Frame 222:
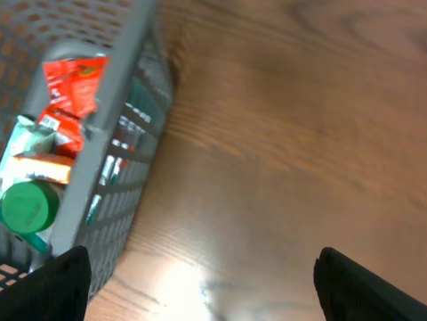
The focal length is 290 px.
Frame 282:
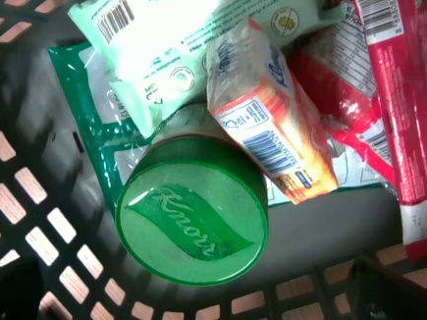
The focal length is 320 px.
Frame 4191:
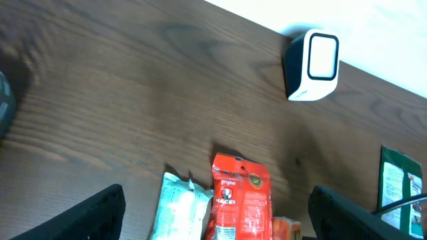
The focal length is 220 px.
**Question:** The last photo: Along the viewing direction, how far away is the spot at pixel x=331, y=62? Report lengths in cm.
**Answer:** Roughly 40.9cm.

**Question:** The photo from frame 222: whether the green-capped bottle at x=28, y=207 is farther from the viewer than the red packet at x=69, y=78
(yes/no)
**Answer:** no

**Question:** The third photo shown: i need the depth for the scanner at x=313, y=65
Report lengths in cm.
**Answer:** I'd estimate 39.7cm.

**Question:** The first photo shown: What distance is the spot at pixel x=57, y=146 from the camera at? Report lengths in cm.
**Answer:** Around 41.5cm.

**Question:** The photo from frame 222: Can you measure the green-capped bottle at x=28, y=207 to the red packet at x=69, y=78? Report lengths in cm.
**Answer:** ~19.4cm

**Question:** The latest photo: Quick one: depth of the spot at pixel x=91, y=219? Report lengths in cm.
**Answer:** Looks like 7.5cm.

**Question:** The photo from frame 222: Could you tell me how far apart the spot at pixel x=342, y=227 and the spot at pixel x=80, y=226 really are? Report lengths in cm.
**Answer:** Around 37.6cm.

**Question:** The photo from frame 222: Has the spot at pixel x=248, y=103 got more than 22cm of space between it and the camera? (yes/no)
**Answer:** yes

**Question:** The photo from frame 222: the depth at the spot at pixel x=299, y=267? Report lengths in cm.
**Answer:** 43.4cm, roughly.

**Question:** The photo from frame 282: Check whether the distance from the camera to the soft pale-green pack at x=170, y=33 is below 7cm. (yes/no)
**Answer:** no

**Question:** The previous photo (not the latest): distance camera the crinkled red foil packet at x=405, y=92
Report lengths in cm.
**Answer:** Maybe 15.3cm.

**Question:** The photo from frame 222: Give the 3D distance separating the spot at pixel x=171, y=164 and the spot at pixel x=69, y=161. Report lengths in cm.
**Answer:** 15.1cm or so.

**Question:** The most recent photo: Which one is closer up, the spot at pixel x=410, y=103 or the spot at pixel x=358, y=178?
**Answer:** The spot at pixel x=358, y=178 is nearer the lens.

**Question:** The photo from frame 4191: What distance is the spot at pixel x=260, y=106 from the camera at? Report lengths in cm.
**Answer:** About 42.5cm from the camera.

